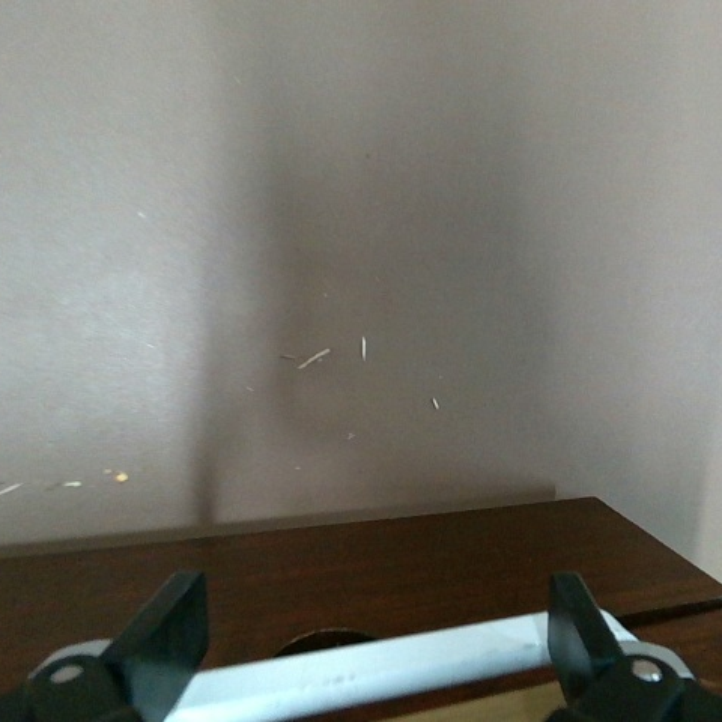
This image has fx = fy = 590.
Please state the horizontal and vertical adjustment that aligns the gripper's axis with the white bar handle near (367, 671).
left by 1 millimetre, down by 10 millimetres
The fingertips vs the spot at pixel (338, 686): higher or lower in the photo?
higher
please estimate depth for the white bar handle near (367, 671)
142 millimetres
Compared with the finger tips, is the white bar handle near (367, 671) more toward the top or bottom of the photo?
bottom
